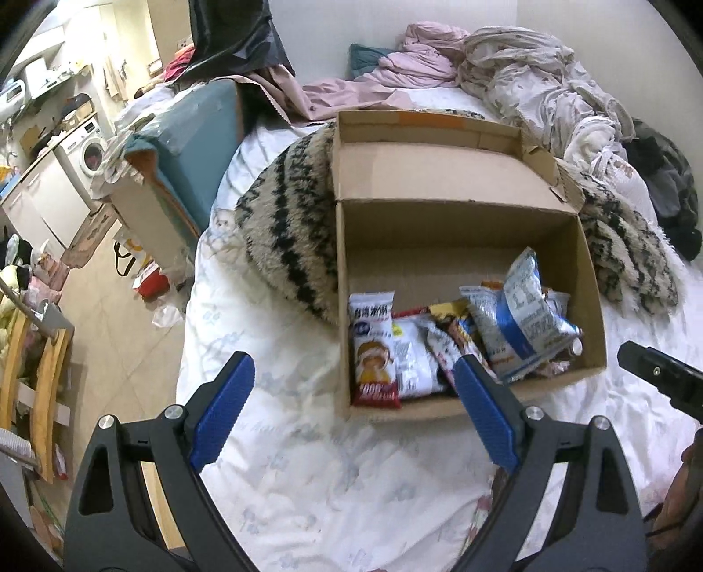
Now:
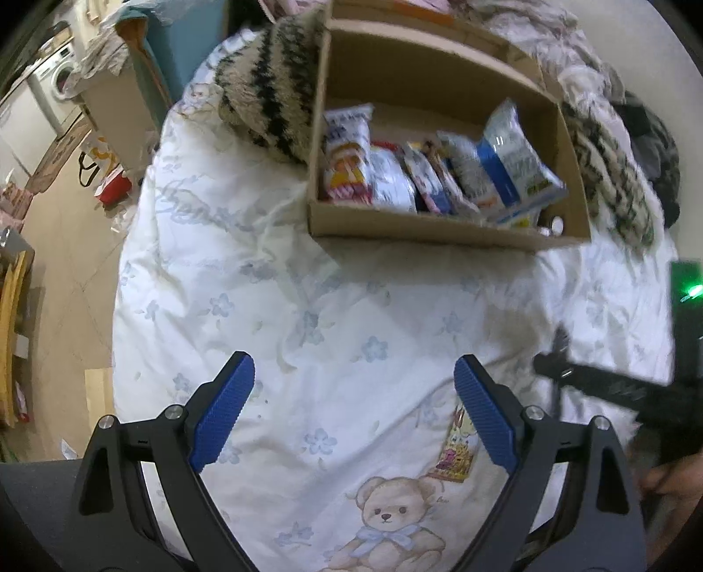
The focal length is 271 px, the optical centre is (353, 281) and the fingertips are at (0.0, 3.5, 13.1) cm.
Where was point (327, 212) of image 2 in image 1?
[360, 415]
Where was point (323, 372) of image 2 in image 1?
[363, 510]
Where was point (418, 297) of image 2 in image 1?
[444, 446]
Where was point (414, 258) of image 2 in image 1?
[439, 422]
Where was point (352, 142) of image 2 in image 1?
[377, 341]
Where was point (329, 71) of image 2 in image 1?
[346, 246]
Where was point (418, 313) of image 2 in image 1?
[443, 458]
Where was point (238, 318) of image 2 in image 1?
[292, 473]
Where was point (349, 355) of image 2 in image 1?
[385, 498]
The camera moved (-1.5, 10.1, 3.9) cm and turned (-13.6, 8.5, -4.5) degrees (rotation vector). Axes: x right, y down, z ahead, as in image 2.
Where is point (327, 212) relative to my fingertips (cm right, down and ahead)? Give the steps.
In image 1: (360, 415)
Lens distortion: too large to triangulate
Depth by eye ≈ 17.4 cm
Right of the camera ≈ -1.7 cm
Down from the camera ≈ -4.6 cm
From the fingertips = (right, down, depth) − fingertips = (-1.7, -4.6, 17.4) − (0.0, 3.5, 13.1) = (-1.7, -8.1, 4.3) cm
If I closed now, would that point be between the fingertips? no
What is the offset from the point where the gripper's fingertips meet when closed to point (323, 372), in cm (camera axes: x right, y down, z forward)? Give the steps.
In image 1: (363, 510)
Lens distortion: too large to triangulate
Depth by eye ≈ 20.1 cm
Right of the camera ≈ -2.4 cm
Down from the camera ≈ 7.0 cm
From the fingertips = (right, down, depth) − fingertips = (-2.4, 7.0, 20.1) − (0.0, 3.5, 13.1) = (-2.4, 3.5, 7.0) cm
If I closed now, would that point be between the fingertips? no
